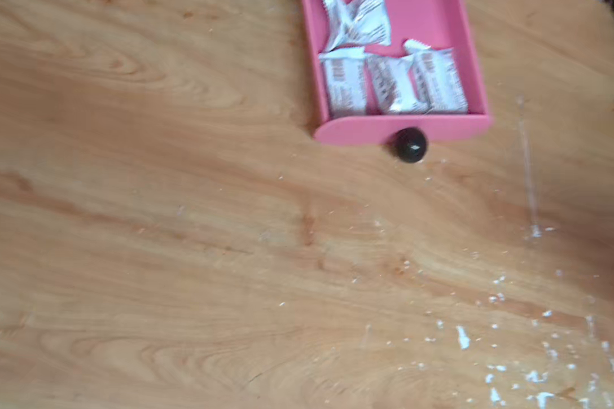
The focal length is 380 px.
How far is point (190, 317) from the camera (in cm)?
27.7
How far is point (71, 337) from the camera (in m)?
0.253
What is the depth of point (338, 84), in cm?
33.7
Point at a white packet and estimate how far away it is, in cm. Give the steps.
Position in the image: (358, 18)
Edges: (328, 16), (386, 12)
Size in the image = √((386 − 328)² + (16 − 12)²) = 58 px
Real size ≈ 5.8 cm
Distance = focal length × real size / size in the image = 380 × 5.8 / 58 = 38.0 cm
